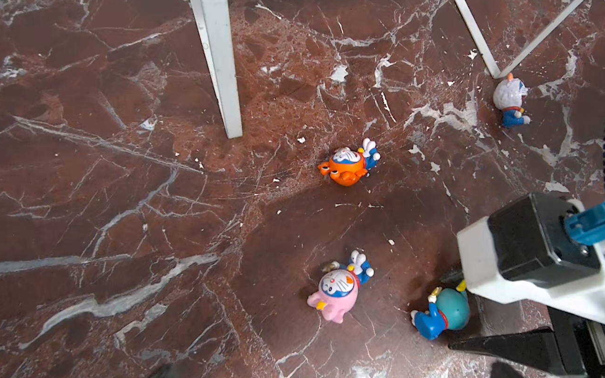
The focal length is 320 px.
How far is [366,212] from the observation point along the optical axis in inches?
10.55

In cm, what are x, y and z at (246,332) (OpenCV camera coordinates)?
(-3.9, 9.8, 23.0)

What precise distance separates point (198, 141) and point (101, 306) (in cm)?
13.1

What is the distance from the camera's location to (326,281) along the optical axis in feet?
0.74

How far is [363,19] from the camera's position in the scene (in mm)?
334

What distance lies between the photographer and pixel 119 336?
0.22 meters

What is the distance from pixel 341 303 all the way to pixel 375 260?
2.18 inches

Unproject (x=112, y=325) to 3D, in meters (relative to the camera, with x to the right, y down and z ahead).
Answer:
(-0.127, 0.087, 0.225)

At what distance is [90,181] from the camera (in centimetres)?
25.4

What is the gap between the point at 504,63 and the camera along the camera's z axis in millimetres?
339

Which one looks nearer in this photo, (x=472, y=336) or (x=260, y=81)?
(x=472, y=336)

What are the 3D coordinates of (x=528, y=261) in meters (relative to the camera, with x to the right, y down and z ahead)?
(0.095, 0.029, 0.123)

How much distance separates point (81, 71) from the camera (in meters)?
0.28

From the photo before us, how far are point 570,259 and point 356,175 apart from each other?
0.15 meters

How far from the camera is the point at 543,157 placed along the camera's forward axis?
30.6cm

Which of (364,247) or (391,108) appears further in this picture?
(391,108)

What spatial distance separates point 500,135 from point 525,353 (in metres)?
0.21

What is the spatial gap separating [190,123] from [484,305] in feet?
0.94

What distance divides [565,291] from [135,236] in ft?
0.88

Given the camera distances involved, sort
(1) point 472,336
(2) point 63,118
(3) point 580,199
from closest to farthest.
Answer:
(1) point 472,336
(2) point 63,118
(3) point 580,199

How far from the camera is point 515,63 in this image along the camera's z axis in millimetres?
305

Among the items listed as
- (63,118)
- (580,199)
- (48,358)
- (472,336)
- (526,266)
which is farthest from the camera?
(580,199)

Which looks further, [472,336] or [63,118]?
[63,118]
